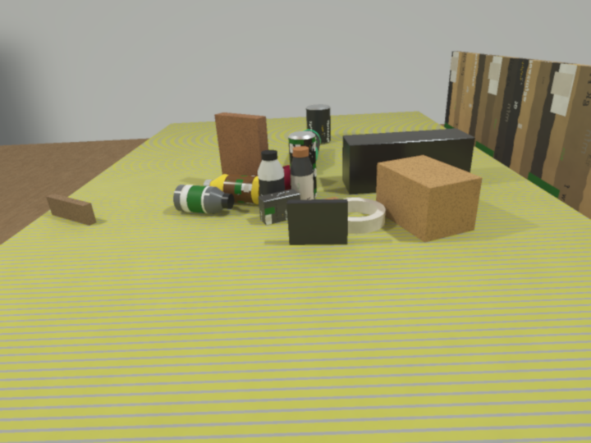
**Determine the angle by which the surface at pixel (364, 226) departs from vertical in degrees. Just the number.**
0

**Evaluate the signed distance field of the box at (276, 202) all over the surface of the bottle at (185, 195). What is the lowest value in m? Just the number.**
0.06

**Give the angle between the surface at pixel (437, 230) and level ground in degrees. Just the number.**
90

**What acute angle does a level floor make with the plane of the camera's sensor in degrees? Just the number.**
65

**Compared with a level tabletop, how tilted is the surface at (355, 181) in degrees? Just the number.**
90

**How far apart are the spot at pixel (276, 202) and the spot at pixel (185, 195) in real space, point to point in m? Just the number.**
0.18

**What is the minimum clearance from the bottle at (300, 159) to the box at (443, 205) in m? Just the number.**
0.12

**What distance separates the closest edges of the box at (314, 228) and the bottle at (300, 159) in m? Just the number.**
0.12

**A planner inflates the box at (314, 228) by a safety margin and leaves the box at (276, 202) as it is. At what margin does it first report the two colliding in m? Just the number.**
0.08

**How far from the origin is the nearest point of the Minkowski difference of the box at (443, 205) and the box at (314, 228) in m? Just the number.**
0.11

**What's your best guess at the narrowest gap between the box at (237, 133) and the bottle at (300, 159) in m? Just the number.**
0.09

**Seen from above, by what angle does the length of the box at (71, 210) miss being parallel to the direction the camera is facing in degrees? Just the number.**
59

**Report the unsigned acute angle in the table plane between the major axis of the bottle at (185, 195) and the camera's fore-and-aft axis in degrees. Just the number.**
72

